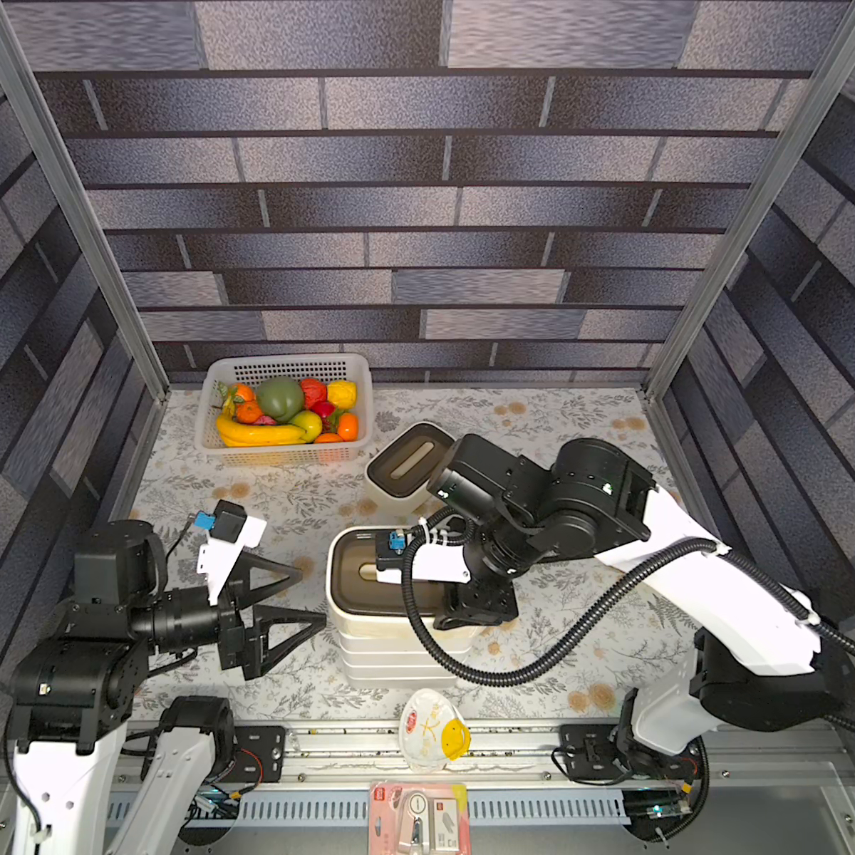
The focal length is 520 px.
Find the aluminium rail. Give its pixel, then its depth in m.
(339, 764), 0.752 m
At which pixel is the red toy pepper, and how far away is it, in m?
(314, 391), 1.134 m
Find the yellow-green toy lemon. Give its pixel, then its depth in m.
(310, 422), 1.044 m
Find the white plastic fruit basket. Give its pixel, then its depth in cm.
(354, 367), 115.4 cm
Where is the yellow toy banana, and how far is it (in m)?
(234, 433), 1.014 m
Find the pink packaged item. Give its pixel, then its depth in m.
(397, 811), 0.711 m
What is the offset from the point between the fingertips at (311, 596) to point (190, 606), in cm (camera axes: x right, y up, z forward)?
-10.6, 1.1, -6.7
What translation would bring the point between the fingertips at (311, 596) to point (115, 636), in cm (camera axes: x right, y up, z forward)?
-15.3, 0.1, -11.5
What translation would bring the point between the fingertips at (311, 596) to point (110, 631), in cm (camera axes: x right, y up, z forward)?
-15.7, 0.6, -11.6
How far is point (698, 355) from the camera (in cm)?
111.7
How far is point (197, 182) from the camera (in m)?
0.900
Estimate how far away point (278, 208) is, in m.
0.944
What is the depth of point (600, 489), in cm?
38.1
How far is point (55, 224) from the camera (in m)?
0.890
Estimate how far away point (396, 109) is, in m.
0.828
